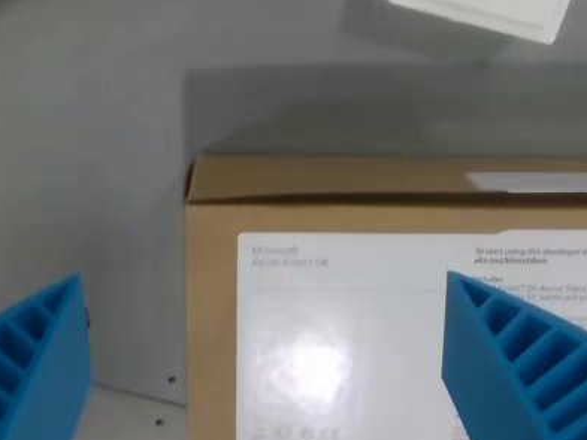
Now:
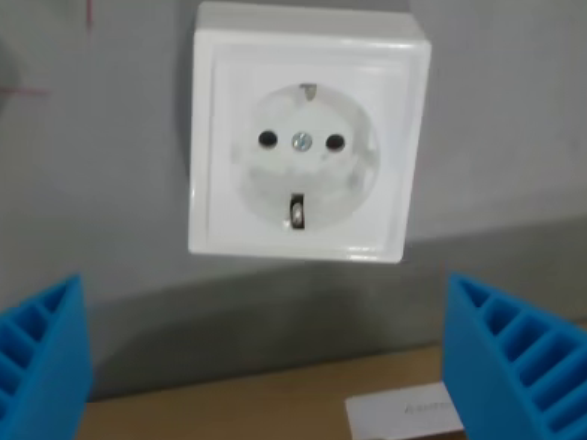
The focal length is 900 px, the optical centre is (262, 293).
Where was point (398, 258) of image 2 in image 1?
[551, 40]
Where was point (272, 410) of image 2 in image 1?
[403, 172]
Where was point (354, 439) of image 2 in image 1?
[480, 188]
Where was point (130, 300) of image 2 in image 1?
[293, 68]
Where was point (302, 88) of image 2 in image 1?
out of view
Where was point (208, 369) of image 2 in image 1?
[340, 145]
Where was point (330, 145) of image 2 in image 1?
out of view
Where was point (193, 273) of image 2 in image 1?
[351, 54]
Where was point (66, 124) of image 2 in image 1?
out of view
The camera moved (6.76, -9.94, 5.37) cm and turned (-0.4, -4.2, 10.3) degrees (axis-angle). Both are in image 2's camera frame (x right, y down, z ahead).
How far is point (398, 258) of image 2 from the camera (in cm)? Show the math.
Match in image 1: (551, 40)
Lens distortion: small
Without the rotation = (551, 40) rotated by (0.4, 4.2, -10.3) degrees = (574, -28)
Parallax in y = -28 - 258 = -286 px
Pixels from centre = -28 - 293 = -321 px
Depth = (focal length * move down - pixels from centre * move ahead) / parallax = (900 * (-9.94) - (-321) * 5.37) / (-286) = (-8946 - (-1723.77)) / (-286) = -7222.23 / (-286) = 25.3 cm
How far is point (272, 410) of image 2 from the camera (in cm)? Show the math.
Match in image 1: (403, 172)
Lens distortion: small
Without the rotation = (403, 172) rotated by (0.4, 4.2, -10.3) degrees = (446, 134)
Parallax in y = 134 - 410 = -276 px
Pixels from centre = 134 - 293 = -159 px
Depth = (focal length * move down - pixels from centre * move ahead) / parallax = (900 * (-9.94) - (-159) * 5.37) / (-276) = (-8946 - (-853.83)) / (-276) = -8092.17 / (-276) = 29.3 cm
